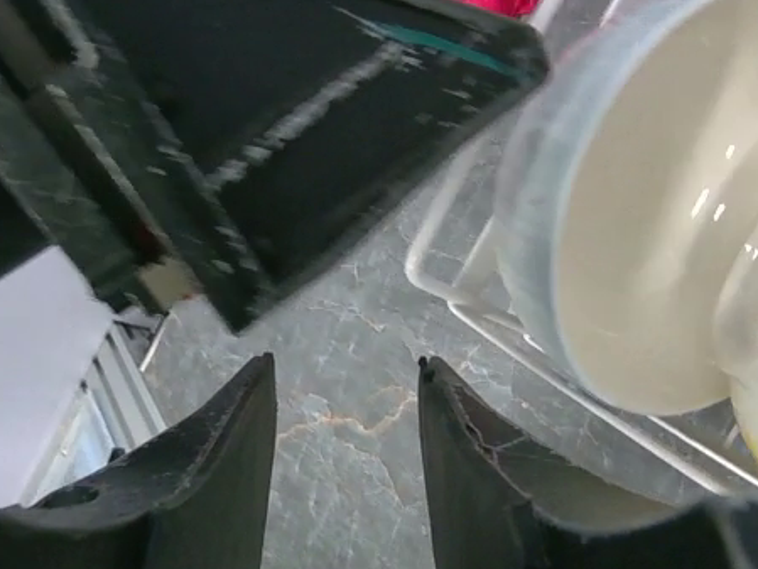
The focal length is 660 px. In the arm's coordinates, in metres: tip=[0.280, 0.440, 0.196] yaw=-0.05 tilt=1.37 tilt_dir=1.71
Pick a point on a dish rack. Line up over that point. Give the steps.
Dish rack: at (698, 444)
Spot straight below the gripper: (346, 377)
Offset right in the picture ≈ 0.023 m
Offset up in the picture ≈ 0.008 m, after correcting for the viewing angle (in raw pixels, the point is below the landing spot)
Picture right, in the arm's axes = (cos(yaw), sin(yaw)) = (cos(-0.05), sin(-0.05)) = (0.999, -0.050)
Picture up, in the arm's axes = (-sin(yaw), cos(yaw)) = (0.050, 0.999)
Move = offset right · picture right + offset up · picture up = 0.023 · (0.999, -0.050) + 0.008 · (0.050, 0.999) = (0.023, 0.007) m
Target = tip + move = (0.280, 0.440) + (0.023, 0.007) = (0.303, 0.447) m
Length of the move = √(0.023² + 0.007²) = 0.024 m
Lined up before moving (within 0.02 m)? 0.024 ≥ 0.02, so no
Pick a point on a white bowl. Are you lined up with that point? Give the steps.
White bowl: at (671, 124)
Spot straight below the gripper: (346, 377)
Offset right in the picture ≈ 0.069 m
Offset up in the picture ≈ 0.059 m
Picture right, in the arm's axes = (cos(yaw), sin(yaw)) = (cos(-0.05), sin(-0.05)) = (0.999, -0.050)
Picture up, in the arm's axes = (-sin(yaw), cos(yaw)) = (0.050, 0.999)
Move = offset right · picture right + offset up · picture up = 0.069 · (0.999, -0.050) + 0.059 · (0.050, 0.999) = (0.072, 0.055) m
Target = tip + move = (0.280, 0.440) + (0.072, 0.055) = (0.352, 0.495) m
Length of the move = √(0.072² + 0.055²) = 0.091 m
Lined up (within 0.02 m)? 0.091 ≥ 0.02, so no
